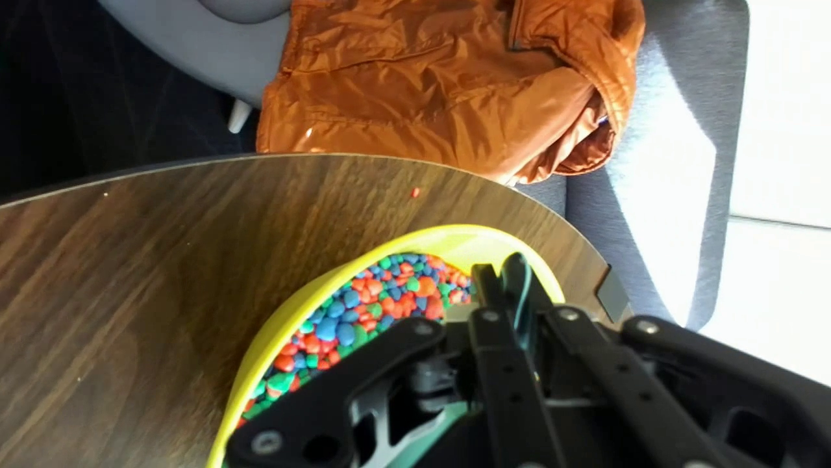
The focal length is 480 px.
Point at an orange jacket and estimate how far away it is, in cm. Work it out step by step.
Position in the image: (442, 97)
Edge pixels: (264, 91), (634, 91)
Size in the image = 634 − 264 = 370 px
True size ≈ 56.2 cm
Depth = focal length × true size / size in the image = 480 × 56.2 / 370 = 72.9 cm
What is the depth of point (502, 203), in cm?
27.5
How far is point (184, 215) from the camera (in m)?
0.172
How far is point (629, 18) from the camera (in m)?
0.700
